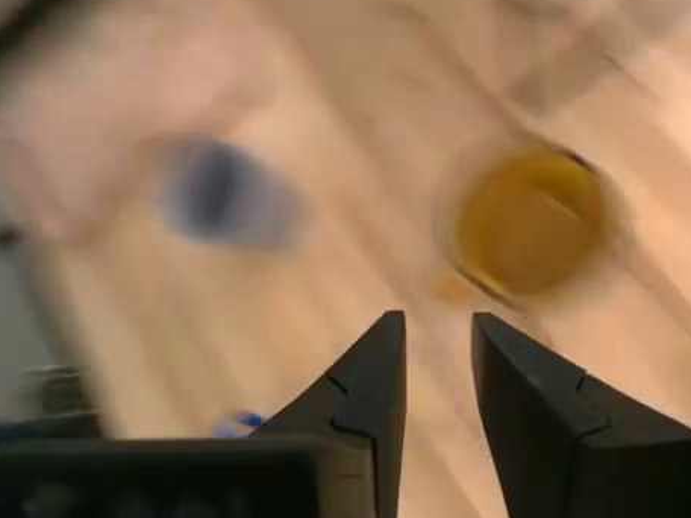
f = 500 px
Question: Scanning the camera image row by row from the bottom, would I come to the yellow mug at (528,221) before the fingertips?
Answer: No.

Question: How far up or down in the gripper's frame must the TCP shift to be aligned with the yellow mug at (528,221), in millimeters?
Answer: It's 68mm down.

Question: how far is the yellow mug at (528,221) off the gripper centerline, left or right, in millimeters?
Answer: It comes to 93mm right.

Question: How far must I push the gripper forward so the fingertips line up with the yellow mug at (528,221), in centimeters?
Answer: That'd be 30.5cm.

